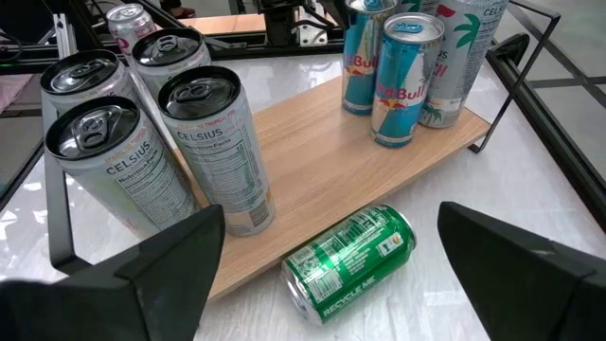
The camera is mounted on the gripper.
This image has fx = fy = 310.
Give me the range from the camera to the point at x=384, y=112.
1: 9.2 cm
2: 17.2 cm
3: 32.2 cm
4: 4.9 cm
3
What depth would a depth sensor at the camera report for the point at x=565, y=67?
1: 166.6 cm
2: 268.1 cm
1
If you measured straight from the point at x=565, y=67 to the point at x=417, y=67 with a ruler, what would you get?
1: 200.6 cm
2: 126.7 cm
1
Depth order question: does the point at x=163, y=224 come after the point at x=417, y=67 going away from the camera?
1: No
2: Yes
1
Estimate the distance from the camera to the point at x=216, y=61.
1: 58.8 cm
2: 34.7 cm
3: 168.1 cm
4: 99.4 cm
1
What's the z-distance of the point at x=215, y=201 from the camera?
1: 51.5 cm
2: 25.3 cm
2
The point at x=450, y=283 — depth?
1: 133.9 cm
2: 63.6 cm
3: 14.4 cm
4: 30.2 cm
4
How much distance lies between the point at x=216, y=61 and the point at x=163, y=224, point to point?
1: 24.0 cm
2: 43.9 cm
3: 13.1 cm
2
